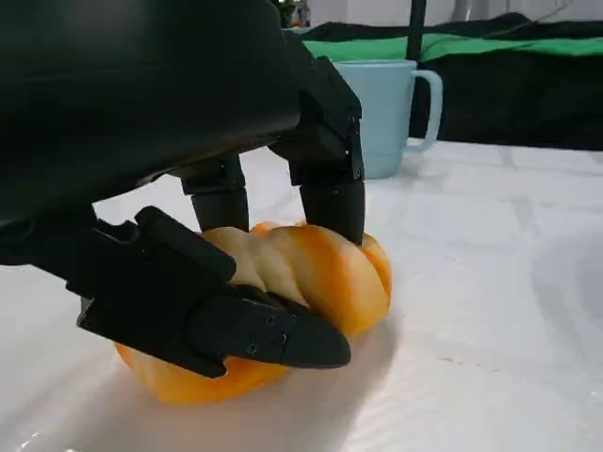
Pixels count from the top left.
Operator: distance from the bread near (311, 273) to point (527, 319)? Give it in centimeters. Round it. Tell me briefly.
Robot: Just about 12 cm.
Operator: What's the camera-distance offset of point (472, 56) beyond the bread near (311, 273)? Give it in centimeters. Round it. Tell me briefly.
Robot: Just about 46 cm.
Operator: Which of point (448, 204) and point (294, 434) is the camera farther from? Tell me briefly.
Robot: Point (448, 204), I'd say.
Operator: If I'm looking through this camera, how far away is point (109, 364)? Give it in centimeters. Round it. Tell me briefly.
Robot: Depth: 16 cm.
